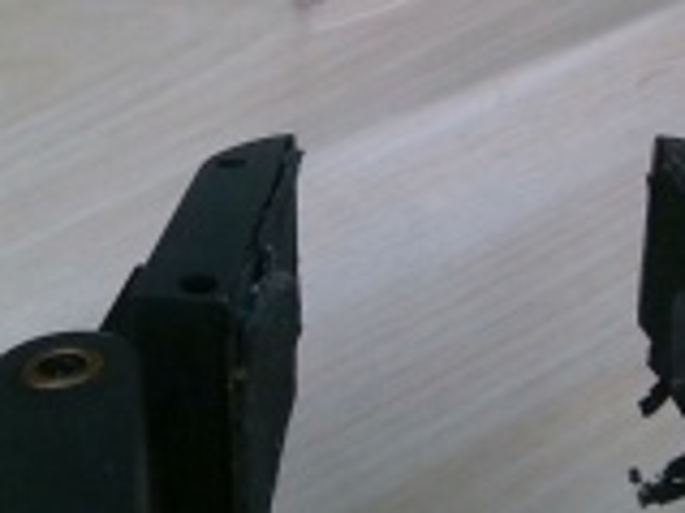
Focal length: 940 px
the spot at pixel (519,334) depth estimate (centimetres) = 15.5
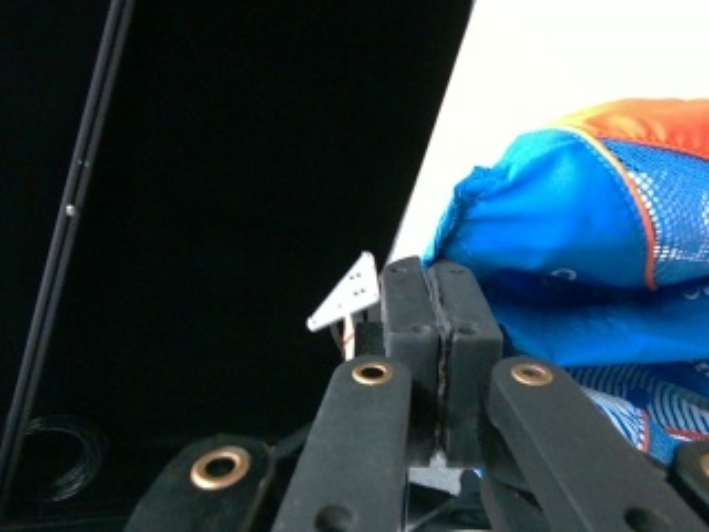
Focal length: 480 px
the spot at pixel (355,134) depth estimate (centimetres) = 118.7
